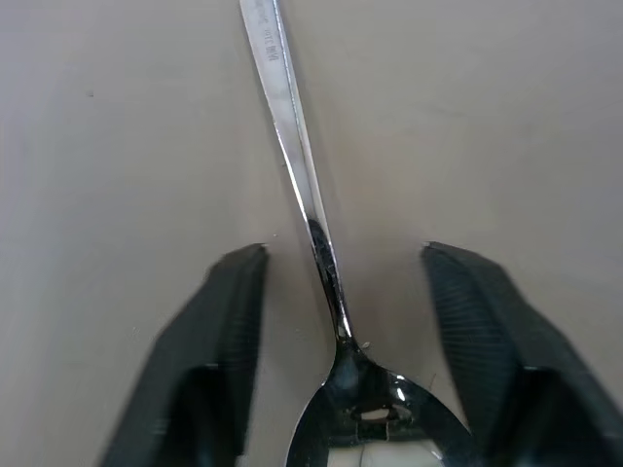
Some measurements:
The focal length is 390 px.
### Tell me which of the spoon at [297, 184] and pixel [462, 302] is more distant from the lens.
spoon at [297, 184]

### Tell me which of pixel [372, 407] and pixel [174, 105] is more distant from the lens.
pixel [174, 105]

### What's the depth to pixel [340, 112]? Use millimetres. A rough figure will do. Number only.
120

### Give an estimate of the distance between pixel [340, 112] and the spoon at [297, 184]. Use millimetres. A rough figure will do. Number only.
28

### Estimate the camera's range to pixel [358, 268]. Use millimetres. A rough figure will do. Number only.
104

